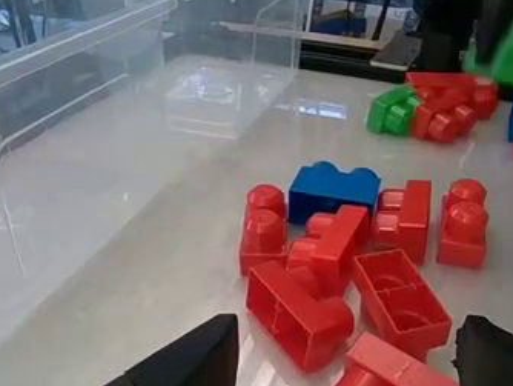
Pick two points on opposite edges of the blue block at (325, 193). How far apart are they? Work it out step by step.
Actual size ≈ 6.5 cm
Edges: (289, 193), (378, 193)
Size in the image = 378 − 289 = 89 px
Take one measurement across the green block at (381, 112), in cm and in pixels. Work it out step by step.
Actual size ≈ 6.1 cm
Edges: (369, 128), (404, 85)
Size in the image = √((404 − 369)² + (128 − 85)²) = 55 px
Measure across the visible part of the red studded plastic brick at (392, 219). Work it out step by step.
Actual size ≈ 3.6 cm
Edges: (374, 217), (427, 223)
Size in the image = √((427 − 374)² + (223 − 217)²) = 53 px
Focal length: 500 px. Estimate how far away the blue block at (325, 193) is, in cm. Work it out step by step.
Depth = focal length × actual size ÷ size in the image = 500 × 6.5 ÷ 89 = 36.5 cm
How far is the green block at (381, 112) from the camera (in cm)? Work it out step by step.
Depth = focal length × actual size ÷ size in the image = 500 × 6.1 ÷ 55 = 55.5 cm
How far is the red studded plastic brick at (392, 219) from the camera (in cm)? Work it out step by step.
Depth = focal length × actual size ÷ size in the image = 500 × 3.6 ÷ 53 = 34.0 cm
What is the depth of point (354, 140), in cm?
50.3
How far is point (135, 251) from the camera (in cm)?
36.0
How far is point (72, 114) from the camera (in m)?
0.297
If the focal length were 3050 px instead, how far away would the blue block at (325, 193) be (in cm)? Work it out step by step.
Depth = focal length × actual size ÷ size in the image = 3050 × 6.5 ÷ 89 = 222.8 cm
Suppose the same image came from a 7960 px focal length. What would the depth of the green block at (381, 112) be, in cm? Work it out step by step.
Depth = focal length × actual size ÷ size in the image = 7960 × 6.1 ÷ 55 = 882.8 cm
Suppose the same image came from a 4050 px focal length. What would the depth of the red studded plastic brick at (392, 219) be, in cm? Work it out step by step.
Depth = focal length × actual size ÷ size in the image = 4050 × 3.6 ÷ 53 = 275.1 cm
